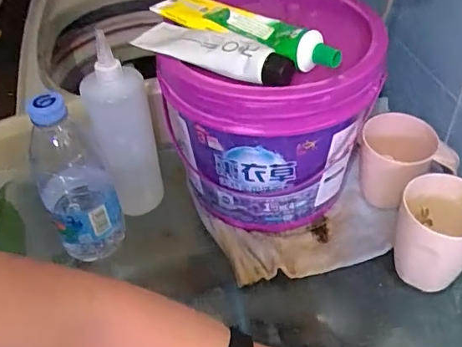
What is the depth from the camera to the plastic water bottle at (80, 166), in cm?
50.0
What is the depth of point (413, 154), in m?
0.520
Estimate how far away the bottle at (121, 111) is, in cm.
53.7
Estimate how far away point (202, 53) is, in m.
0.447
